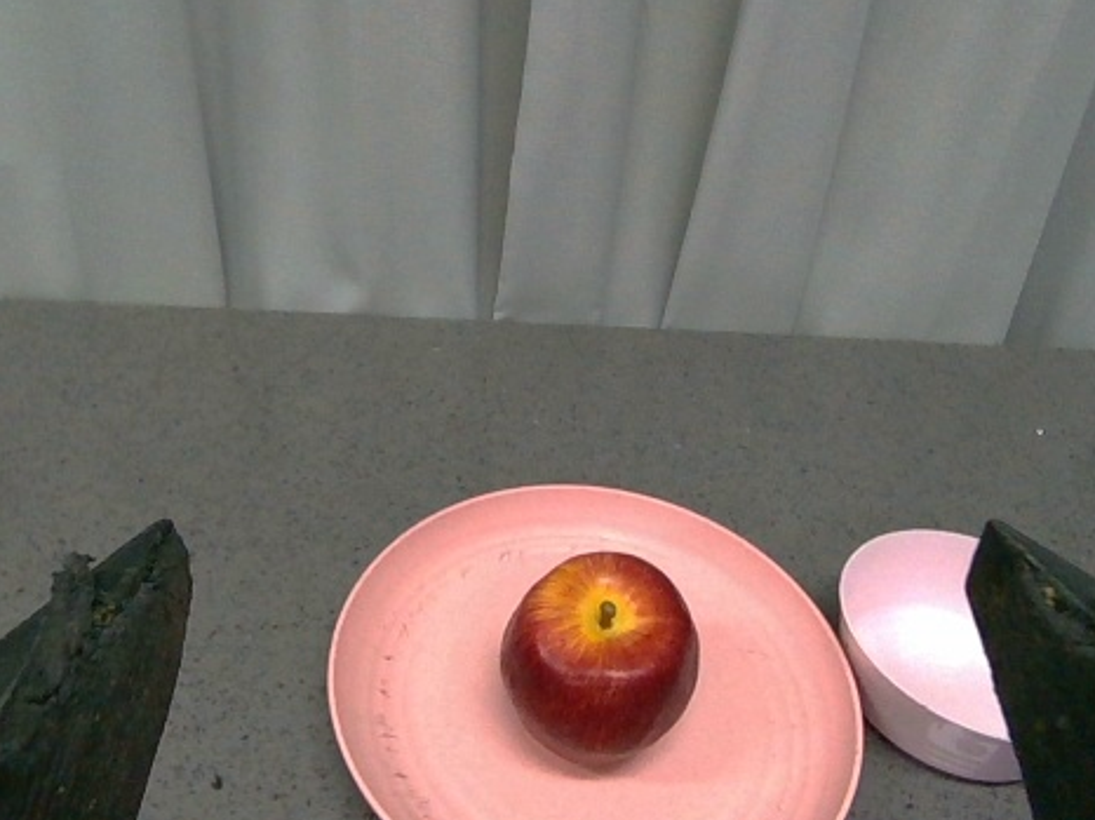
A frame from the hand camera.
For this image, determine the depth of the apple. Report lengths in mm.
361 millimeters
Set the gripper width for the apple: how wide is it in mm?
78 millimeters
